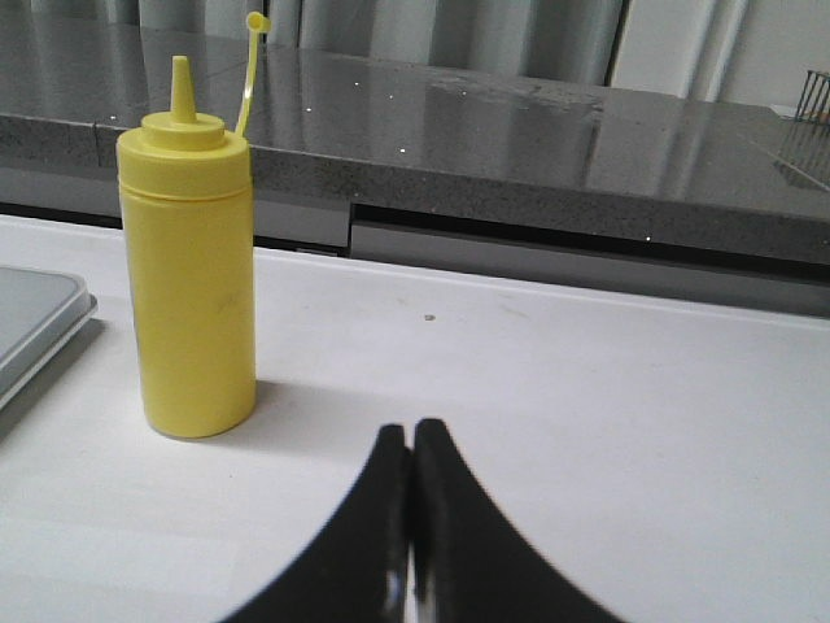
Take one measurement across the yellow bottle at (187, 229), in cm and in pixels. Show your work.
Physical span ~ 18.5 cm
Edge pixels: (179, 436), (193, 87)
Span in the image = sqrt((193 - 179)**2 + (436 - 87)**2) = 349 px
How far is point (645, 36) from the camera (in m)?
1.045
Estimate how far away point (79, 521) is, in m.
0.303
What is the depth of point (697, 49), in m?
1.037
